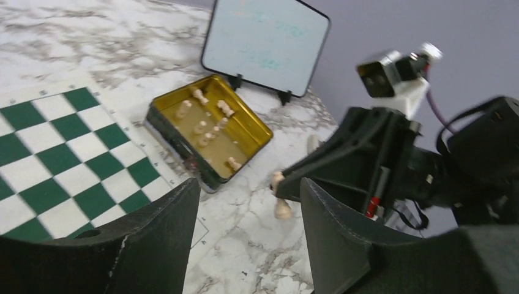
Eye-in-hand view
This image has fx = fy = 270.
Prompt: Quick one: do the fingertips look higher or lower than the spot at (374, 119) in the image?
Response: lower

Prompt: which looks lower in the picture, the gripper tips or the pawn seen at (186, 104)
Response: the gripper tips

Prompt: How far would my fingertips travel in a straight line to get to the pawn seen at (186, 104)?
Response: 344 mm

